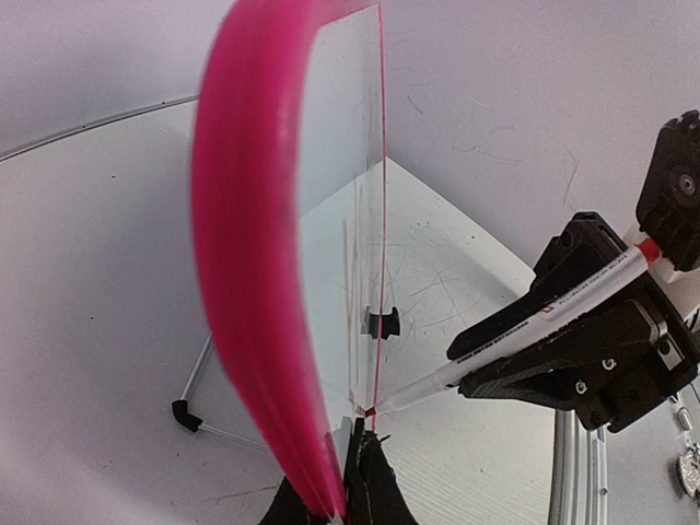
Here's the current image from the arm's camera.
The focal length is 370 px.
Is the marker at pixel (536, 323) or is the surface at (463, 304) the farther one from the camera? Answer in a sentence. Seen from the camera, of the marker at pixel (536, 323) and the surface at (463, 304) the further one is the surface at (463, 304).
Between the surface at (473, 450) and the surface at (526, 410), which is nearer the lens? Answer in a sentence. When the surface at (526, 410) and the surface at (473, 450) are compared by distance to the camera, the closer is the surface at (473, 450).
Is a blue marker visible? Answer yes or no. No.
